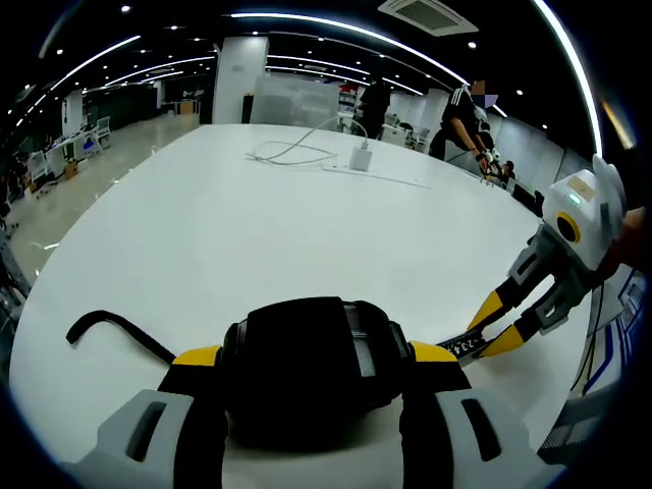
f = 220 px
1. What is the depth value of the black tape measure case at (306, 367)? A rough figure will do.
3 inches
2. Depth estimate for the point at (287, 105), please. A rough figure will do.
36 inches
3. Looking at this photo, what's the depth of the point at (502, 219)? A rough figure will do.
21 inches
4. what depth is the point at (334, 128) at
A rough figure will do.
42 inches
5. closer to camera: the point at (179, 110) or the point at (372, 227)?
the point at (372, 227)
6. What is the depth value of the point at (463, 170)? A rough figure will do.
45 inches
7. Range to the point at (385, 176)? A rough figure will do.
20 inches
